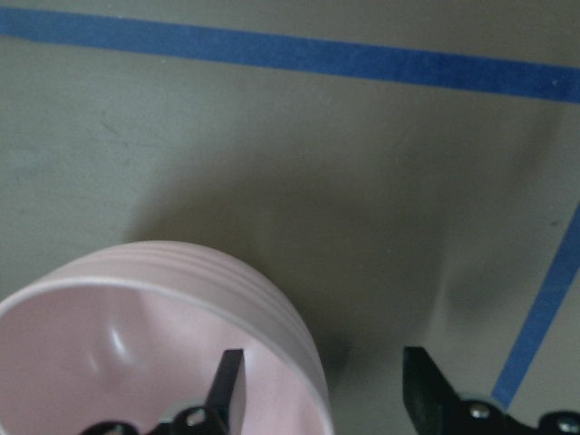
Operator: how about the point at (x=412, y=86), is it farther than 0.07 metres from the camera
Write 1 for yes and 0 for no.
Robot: 1
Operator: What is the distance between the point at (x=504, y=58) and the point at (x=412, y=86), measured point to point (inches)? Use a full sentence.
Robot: The direct distance between the point at (x=504, y=58) and the point at (x=412, y=86) works out to 1.0 inches.
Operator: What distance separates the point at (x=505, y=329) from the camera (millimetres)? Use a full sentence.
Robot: The depth of the point at (x=505, y=329) is 167 millimetres.
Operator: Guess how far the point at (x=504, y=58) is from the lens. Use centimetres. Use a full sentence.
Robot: From the viewpoint of this photo, the point at (x=504, y=58) is 12.3 centimetres away.
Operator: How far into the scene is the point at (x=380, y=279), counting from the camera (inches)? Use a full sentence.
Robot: The distance between the lens and the point at (x=380, y=279) is 6.4 inches.
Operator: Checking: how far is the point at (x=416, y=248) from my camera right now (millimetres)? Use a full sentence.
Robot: The distance between the lens and the point at (x=416, y=248) is 156 millimetres.
